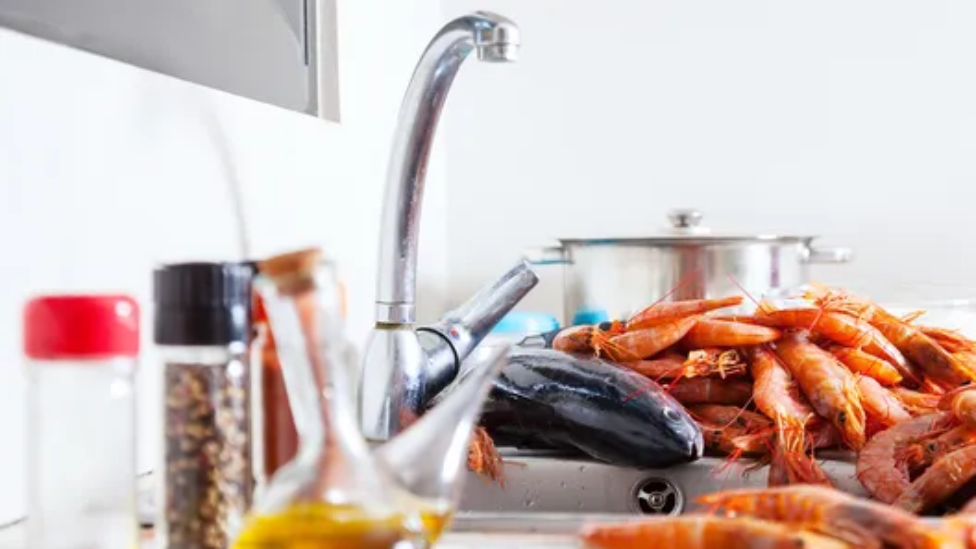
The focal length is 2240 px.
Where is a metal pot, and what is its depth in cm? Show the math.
Position in the image: (677, 268)
Edges: (529, 261), (851, 254)
Apparent size = sqrt((851 - 529)**2 + (261 - 254)**2) = 322 px
Actual size ~ 32.5 cm
Depth = focal length * actual size / apparent size = 2240 * 32.5 / 322 = 226.1 cm
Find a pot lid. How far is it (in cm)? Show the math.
Position in the image: (688, 233)
Edges: (559, 239), (814, 235)
Apparent size = sqrt((814 - 559)**2 + (239 - 235)**2) = 255 px
Actual size ~ 26.4 cm
Depth = focal length * actual size / apparent size = 2240 * 26.4 / 255 = 231.9 cm
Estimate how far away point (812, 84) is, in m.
2.920
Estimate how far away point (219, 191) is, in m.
1.669
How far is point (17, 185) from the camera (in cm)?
130.8
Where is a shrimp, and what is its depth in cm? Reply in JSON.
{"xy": [725, 546], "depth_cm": 111.9}
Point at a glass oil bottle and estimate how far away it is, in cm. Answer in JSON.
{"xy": [329, 472], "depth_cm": 99.8}
